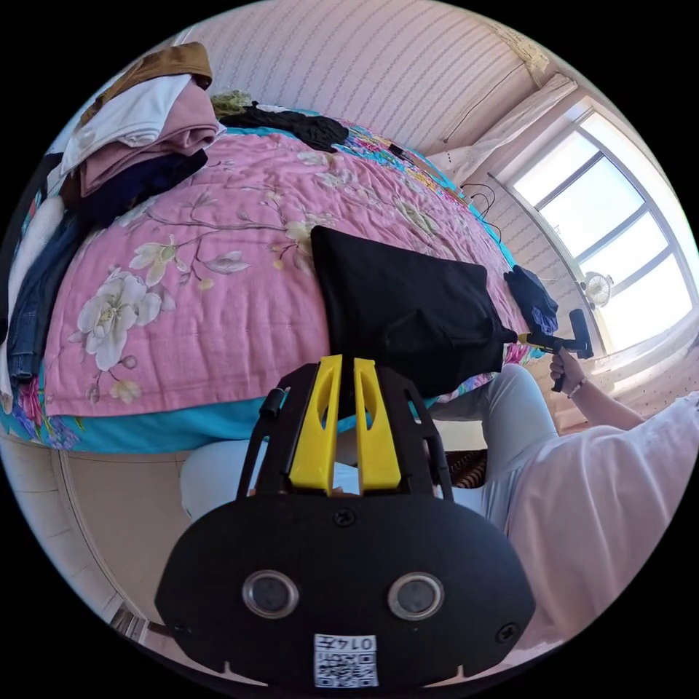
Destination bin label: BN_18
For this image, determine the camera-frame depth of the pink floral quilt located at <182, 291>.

17.0 cm

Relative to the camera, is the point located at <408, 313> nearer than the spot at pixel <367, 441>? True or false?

false

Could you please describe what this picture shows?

A fisheye view shows a person using hand-held grippers with yellow jaws to handle a black piece of fabric on a bed, with a pile of folded clothes and a bright window nearby.

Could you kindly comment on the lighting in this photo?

Bright daylight comes in through the window on the right, which looks overexposed.

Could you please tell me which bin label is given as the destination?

BN_18

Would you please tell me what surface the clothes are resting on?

They are on a bed with a pink floral cover.

